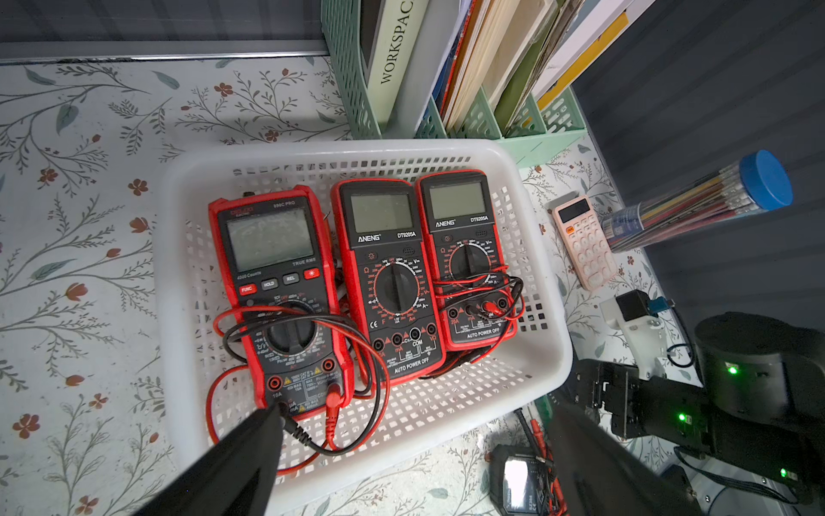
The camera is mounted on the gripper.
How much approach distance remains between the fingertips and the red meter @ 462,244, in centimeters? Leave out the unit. 22.9
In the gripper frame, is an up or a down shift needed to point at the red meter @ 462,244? down
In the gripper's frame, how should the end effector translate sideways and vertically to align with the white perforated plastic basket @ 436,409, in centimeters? 2.3 to the right; 15.2 down
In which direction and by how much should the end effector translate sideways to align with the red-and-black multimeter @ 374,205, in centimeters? 3.7 to the left
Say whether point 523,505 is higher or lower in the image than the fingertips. lower
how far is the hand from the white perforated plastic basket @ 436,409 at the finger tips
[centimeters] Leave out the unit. 19.5
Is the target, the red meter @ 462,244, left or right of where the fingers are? right
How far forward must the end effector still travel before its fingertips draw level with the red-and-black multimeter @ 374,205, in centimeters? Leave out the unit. 21.1
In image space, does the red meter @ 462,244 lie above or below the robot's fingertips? above
